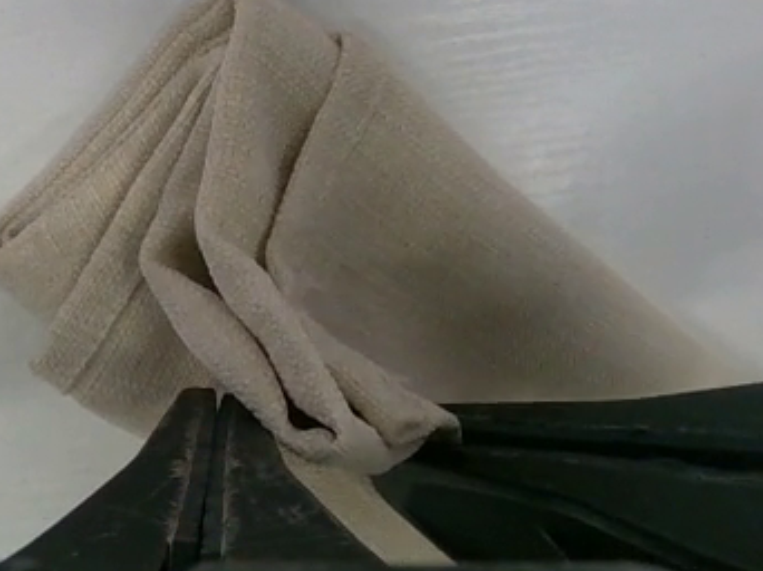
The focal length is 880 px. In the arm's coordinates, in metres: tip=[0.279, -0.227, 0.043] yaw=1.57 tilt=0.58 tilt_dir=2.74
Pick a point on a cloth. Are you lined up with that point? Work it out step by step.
Cloth: at (264, 228)
Spot straight below the gripper: (196, 359)
Offset right in the picture ~ 0.014 m
Offset up in the picture ~ 0.025 m
Picture right, in the arm's axes = (cos(yaw), sin(yaw)) = (cos(1.57), sin(1.57)) = (0.001, 1.000)
Picture up, in the arm's axes = (-sin(yaw), cos(yaw)) = (-1.000, 0.001)
Move = offset right * picture right + offset up * picture up = 0.014 * (0.001, 1.000) + 0.025 * (-1.000, 0.001) = (-0.025, 0.014) m
Goal = tip + move = (0.279, -0.227) + (-0.025, 0.014) = (0.254, -0.213) m
Length of the move = sqrt((-0.025)**2 + 0.014**2) = 0.029 m
Lined up (within 0.02 m)? 0.029 >= 0.02, so no
